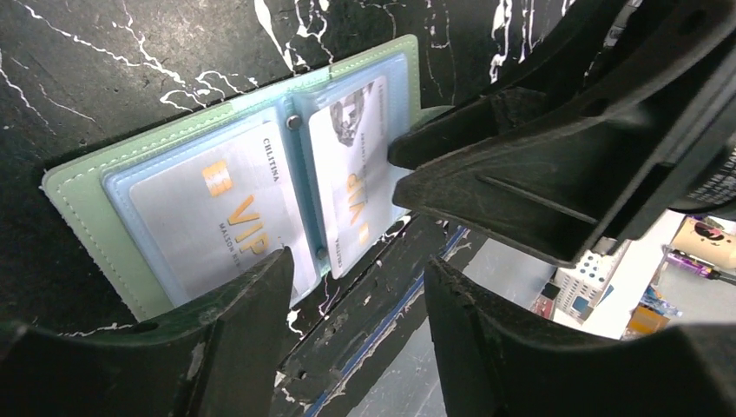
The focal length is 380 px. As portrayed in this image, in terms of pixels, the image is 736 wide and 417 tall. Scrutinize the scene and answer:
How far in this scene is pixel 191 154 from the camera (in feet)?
0.385

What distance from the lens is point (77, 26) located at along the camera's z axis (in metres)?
0.094

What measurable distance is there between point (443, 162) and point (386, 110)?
0.132 ft

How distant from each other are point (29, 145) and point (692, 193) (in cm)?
22.8

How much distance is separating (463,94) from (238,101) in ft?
0.515

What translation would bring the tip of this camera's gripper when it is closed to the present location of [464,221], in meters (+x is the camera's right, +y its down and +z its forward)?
(0.047, -0.014, 0.012)

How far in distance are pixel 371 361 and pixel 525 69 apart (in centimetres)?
22.8

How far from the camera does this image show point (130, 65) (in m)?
0.105

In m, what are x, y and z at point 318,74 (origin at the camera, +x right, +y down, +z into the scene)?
(-0.017, -0.054, 0.148)

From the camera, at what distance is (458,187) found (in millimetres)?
154

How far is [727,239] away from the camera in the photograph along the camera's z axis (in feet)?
7.557

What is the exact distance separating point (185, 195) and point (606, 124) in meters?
0.145

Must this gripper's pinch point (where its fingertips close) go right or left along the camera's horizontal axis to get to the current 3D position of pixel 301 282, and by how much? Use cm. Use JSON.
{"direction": "left", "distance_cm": 2.6}

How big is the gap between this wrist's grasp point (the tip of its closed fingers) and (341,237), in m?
0.035

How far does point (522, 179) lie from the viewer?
0.491ft

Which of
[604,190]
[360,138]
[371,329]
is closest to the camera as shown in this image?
[604,190]

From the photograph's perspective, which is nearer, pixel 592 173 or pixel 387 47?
pixel 592 173

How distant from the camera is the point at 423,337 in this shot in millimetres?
355

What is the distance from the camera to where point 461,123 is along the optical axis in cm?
18.4

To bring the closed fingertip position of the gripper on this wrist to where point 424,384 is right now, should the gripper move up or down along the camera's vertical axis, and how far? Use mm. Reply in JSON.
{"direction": "down", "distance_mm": 175}

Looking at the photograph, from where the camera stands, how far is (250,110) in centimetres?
13.2

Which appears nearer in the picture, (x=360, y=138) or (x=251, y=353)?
(x=251, y=353)

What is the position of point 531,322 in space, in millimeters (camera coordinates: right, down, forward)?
(36, 23, 78)

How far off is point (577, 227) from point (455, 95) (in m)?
0.115

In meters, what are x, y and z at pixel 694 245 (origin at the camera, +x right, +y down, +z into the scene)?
(2.132, 0.212, 2.368)

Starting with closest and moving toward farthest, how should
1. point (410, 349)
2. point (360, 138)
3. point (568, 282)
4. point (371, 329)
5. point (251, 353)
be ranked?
1. point (251, 353)
2. point (360, 138)
3. point (371, 329)
4. point (410, 349)
5. point (568, 282)

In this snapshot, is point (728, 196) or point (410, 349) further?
point (410, 349)
